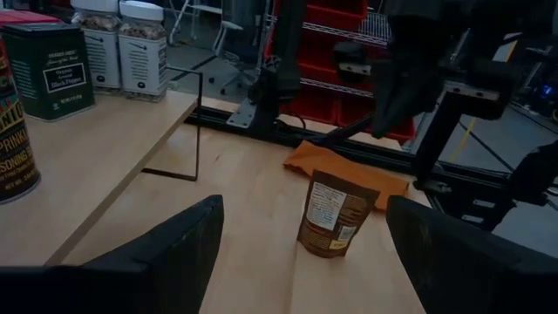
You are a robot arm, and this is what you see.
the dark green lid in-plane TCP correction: 22.2 centimeters left and 7.8 centimeters up.
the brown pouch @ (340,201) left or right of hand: Right.
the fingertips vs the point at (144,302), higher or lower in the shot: Higher.
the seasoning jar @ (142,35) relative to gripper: 16.5 centimeters left, 7.9 centimeters up and 24.4 centimeters forward.
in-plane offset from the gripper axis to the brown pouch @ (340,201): 6.0 centimeters right and 10.6 centimeters down.
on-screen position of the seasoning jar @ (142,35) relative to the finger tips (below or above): Above.
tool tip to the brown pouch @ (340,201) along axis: 20.4 centimeters.
